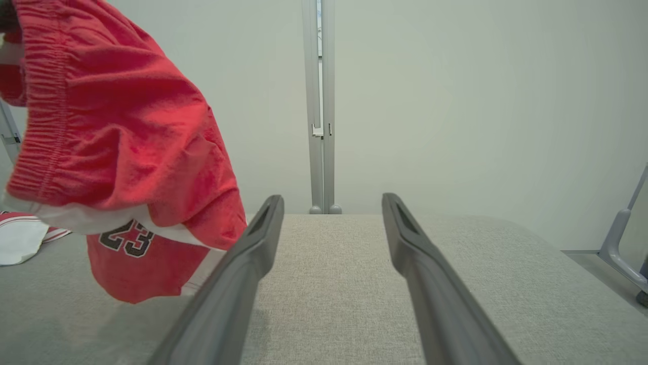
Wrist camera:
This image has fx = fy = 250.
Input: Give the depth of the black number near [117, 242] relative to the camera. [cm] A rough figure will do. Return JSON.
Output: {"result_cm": 19}
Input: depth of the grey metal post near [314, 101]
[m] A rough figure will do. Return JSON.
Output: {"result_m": 0.70}
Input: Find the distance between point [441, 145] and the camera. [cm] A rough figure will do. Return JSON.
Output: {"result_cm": 73}
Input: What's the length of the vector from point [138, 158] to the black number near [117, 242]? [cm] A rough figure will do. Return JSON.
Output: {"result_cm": 8}
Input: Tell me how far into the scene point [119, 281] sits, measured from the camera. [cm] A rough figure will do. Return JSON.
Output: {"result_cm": 21}
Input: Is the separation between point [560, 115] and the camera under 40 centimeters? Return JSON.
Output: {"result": false}
